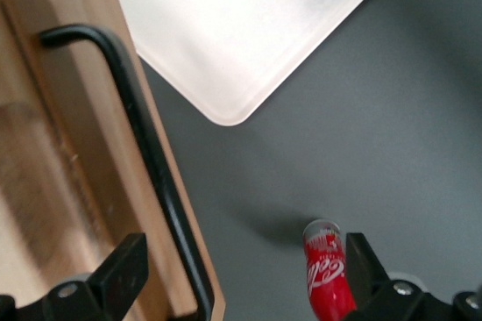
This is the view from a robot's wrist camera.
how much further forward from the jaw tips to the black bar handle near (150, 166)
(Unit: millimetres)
7 millimetres
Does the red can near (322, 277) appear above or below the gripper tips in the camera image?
Below
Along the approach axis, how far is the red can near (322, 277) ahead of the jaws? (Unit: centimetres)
18.7 centimetres
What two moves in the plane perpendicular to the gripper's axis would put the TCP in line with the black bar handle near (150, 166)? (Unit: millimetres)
44 millimetres left and 32 millimetres up
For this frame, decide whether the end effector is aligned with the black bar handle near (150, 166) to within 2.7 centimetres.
No
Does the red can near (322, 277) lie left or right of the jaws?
Right
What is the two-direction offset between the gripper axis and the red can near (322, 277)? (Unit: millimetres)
71 millimetres right and 136 millimetres down
